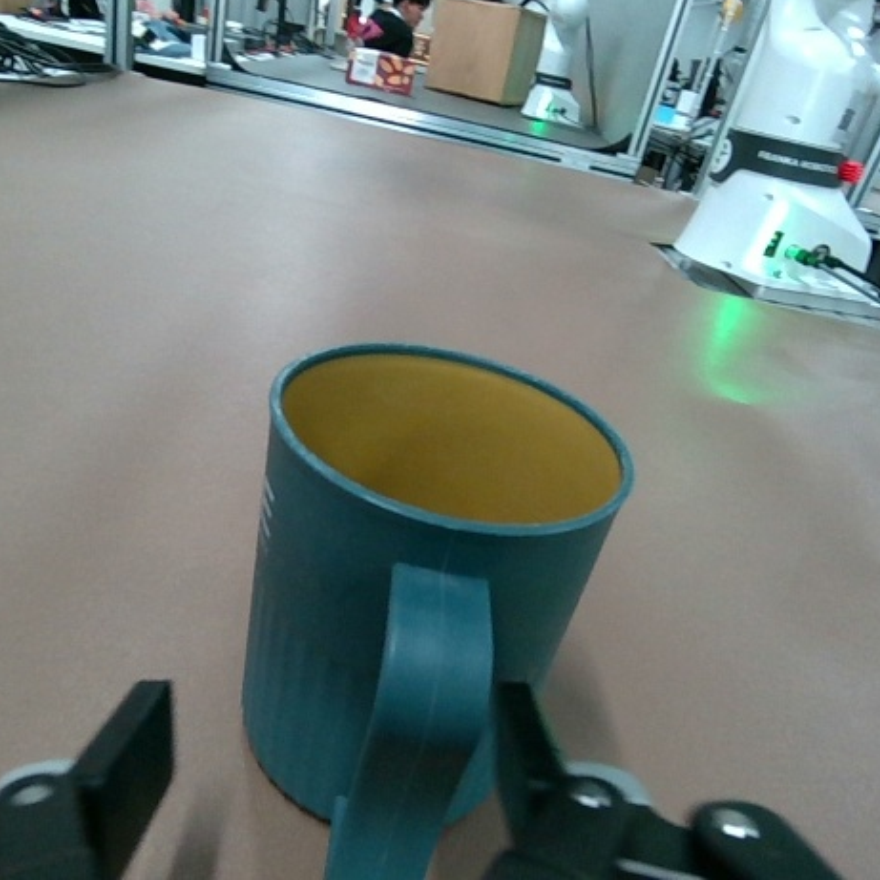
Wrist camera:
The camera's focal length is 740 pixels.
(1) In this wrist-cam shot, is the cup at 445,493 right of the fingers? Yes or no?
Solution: yes
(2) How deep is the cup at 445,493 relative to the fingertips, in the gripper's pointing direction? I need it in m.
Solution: Estimated 0.042 meters.
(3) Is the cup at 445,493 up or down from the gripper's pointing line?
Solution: You'd move up.
